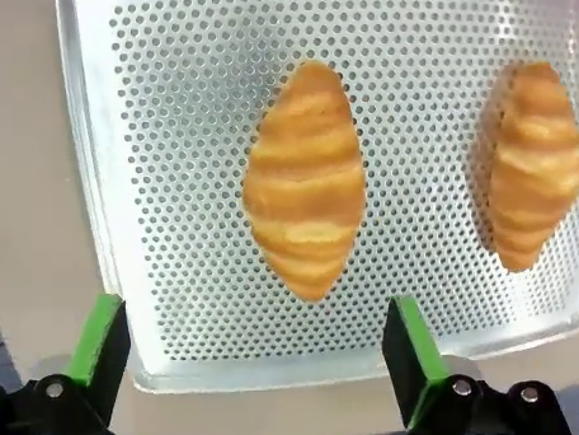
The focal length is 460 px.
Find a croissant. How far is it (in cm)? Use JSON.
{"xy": [304, 178], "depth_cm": 23.9}
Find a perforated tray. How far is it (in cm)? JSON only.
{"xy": [180, 45], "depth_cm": 25.6}
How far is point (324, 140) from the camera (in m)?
0.239
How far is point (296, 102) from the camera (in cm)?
24.1
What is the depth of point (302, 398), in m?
0.357
